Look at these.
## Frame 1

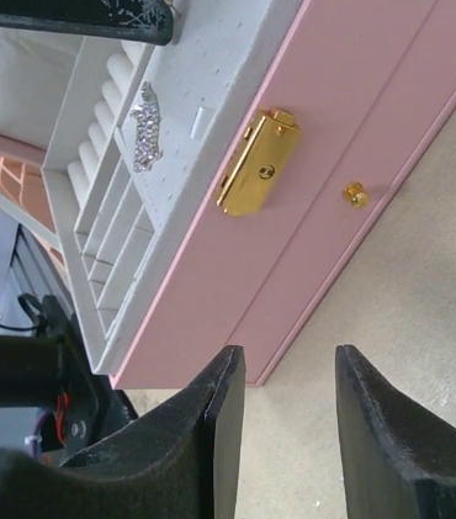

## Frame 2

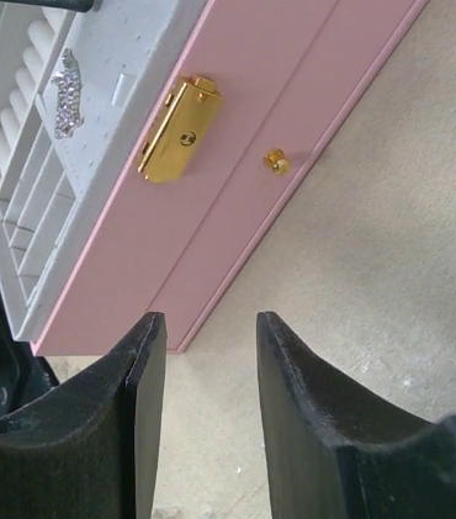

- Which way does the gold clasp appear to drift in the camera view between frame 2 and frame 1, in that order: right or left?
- Right.
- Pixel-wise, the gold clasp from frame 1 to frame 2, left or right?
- Left.
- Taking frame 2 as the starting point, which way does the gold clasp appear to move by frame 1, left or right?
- Right.
